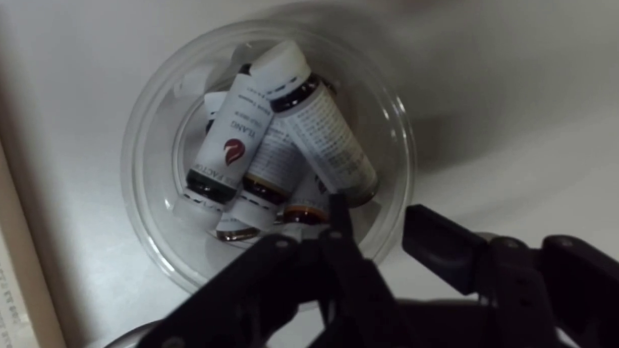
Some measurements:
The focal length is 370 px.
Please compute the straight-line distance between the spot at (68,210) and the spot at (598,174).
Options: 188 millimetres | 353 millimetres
353 millimetres
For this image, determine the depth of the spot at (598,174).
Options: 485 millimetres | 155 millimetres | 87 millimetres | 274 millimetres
274 millimetres
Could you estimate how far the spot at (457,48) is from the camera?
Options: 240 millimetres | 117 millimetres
240 millimetres
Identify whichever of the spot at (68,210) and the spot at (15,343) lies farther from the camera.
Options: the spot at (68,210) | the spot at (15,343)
the spot at (68,210)
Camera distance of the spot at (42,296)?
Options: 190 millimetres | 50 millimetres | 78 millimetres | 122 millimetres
190 millimetres
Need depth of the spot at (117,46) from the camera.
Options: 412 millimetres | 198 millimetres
198 millimetres
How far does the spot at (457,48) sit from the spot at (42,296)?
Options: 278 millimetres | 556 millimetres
278 millimetres
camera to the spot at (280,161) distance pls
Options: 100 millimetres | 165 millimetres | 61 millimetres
165 millimetres
